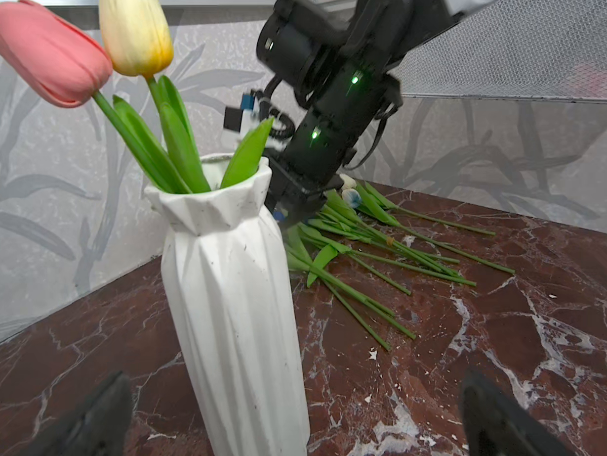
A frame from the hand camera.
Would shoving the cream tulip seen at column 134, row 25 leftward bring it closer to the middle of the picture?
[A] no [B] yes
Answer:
[A]
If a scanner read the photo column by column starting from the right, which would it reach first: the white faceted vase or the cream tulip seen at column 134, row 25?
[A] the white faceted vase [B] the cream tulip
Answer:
[A]
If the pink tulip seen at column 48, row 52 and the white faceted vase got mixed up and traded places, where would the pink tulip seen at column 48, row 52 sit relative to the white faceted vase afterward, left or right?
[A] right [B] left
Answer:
[A]
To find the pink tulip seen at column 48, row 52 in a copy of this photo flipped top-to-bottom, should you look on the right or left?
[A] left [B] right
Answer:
[A]
